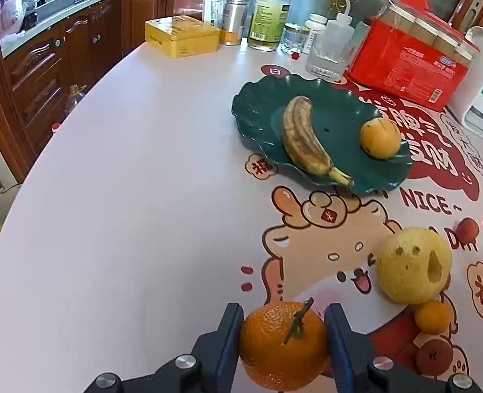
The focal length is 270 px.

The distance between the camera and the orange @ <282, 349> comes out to 9 cm.
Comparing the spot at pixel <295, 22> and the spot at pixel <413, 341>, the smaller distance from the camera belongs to the spot at pixel <413, 341>.
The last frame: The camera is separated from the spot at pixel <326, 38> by 51 cm.
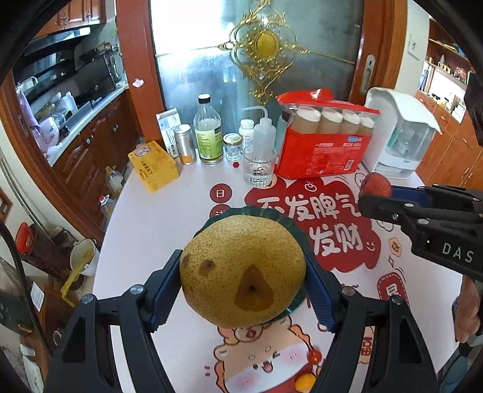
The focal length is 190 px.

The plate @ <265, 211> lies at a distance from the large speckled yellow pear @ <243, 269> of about 32 cm.
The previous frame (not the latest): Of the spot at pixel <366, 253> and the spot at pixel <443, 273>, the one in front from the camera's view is the spot at pixel <443, 273>.
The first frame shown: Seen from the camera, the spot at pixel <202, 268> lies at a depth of 21 cm.
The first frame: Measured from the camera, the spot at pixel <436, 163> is 37 cm away.
